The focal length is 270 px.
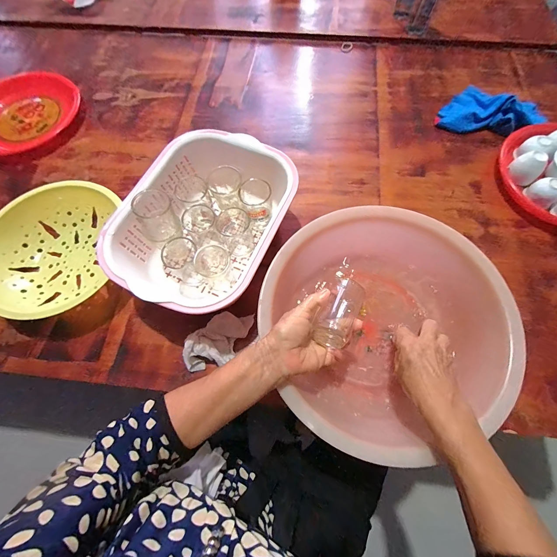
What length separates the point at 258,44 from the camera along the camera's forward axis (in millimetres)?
738

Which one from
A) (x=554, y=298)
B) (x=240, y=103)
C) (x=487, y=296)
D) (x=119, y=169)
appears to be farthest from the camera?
(x=240, y=103)

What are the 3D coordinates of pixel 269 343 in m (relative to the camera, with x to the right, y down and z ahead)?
(-0.011, 0.074, 0.307)

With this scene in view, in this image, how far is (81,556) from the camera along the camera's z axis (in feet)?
0.67

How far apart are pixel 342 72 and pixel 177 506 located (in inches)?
35.27

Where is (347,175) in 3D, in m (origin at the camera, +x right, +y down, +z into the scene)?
(0.146, -0.216, 0.567)

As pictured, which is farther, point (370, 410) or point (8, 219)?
point (8, 219)

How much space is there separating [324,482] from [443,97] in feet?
2.86

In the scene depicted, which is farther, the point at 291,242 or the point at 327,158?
the point at 327,158

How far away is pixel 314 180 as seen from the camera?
1.860 ft

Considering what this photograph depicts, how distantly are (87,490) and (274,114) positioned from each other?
711 mm

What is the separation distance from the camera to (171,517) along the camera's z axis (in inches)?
9.91

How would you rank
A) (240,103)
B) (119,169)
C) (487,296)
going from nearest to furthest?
1. (487,296)
2. (119,169)
3. (240,103)

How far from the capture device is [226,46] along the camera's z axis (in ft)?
2.44

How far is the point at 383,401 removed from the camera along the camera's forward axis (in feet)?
1.29

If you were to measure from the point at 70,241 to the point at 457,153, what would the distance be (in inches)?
32.51

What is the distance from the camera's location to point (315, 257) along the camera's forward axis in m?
0.45

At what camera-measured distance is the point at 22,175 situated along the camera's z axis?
1.918ft

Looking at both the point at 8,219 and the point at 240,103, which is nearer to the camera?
the point at 8,219

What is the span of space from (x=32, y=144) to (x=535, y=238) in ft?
3.46

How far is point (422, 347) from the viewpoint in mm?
333

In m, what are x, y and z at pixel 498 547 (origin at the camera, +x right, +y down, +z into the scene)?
(0.176, 0.215, 0.215)

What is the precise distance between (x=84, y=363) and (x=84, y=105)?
0.61 m
